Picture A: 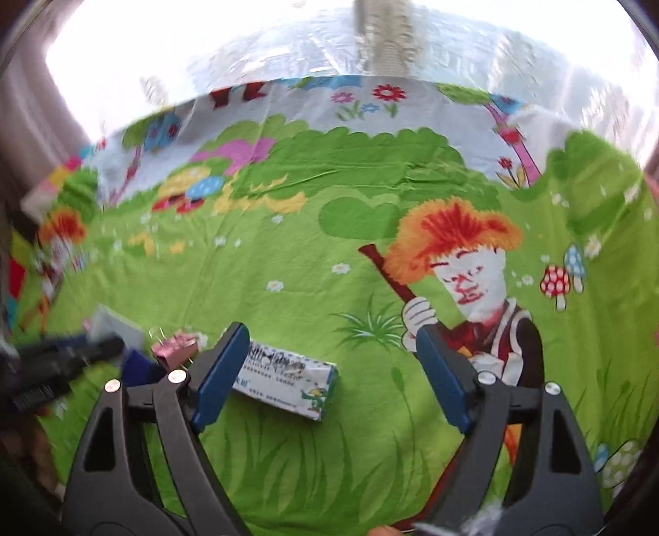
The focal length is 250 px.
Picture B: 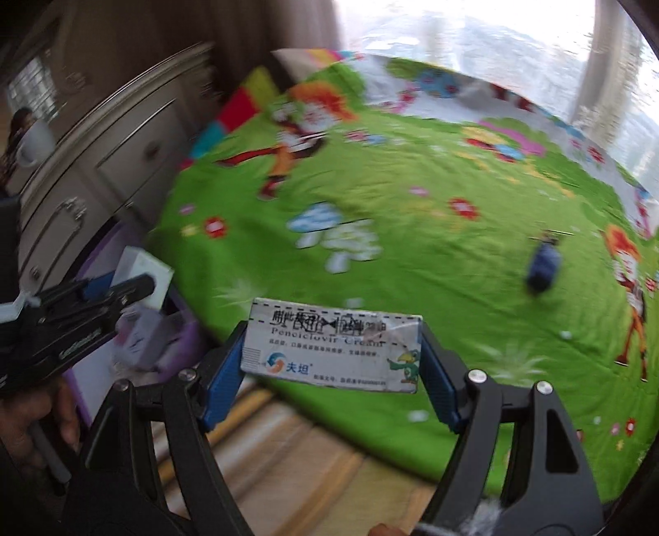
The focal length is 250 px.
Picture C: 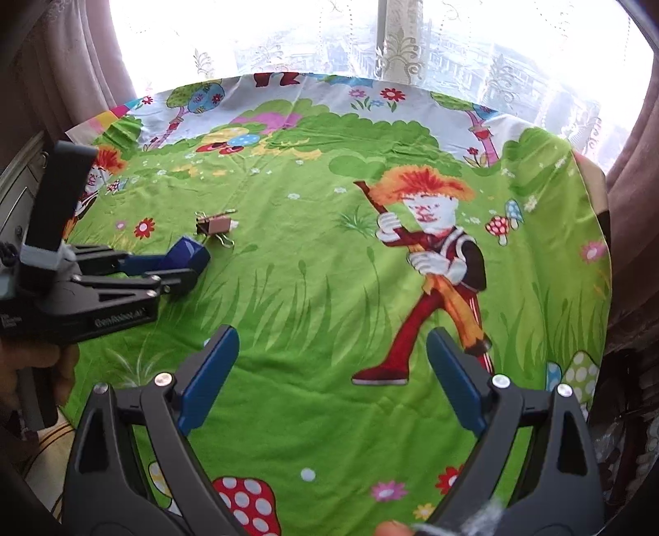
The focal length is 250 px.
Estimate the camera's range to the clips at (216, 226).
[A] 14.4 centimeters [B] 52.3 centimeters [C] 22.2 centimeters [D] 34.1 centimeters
[C] 22.2 centimeters
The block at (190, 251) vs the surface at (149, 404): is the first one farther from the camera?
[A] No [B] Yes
[B] Yes
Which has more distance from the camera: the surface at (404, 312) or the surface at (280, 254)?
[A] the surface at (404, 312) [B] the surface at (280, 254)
[B] the surface at (280, 254)
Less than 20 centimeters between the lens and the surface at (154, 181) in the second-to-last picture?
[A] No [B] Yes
[A] No
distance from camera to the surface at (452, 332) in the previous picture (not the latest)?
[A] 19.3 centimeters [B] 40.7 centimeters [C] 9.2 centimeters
[A] 19.3 centimeters
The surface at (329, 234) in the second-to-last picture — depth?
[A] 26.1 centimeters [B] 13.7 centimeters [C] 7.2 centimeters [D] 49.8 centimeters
[A] 26.1 centimeters
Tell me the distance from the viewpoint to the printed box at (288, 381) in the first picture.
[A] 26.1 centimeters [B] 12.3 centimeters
[B] 12.3 centimeters
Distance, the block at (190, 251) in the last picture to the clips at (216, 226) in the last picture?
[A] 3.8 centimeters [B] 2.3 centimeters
[A] 3.8 centimeters
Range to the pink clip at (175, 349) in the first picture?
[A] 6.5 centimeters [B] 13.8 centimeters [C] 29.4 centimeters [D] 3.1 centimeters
[B] 13.8 centimeters
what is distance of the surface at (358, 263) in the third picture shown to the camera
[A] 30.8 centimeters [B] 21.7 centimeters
[B] 21.7 centimeters
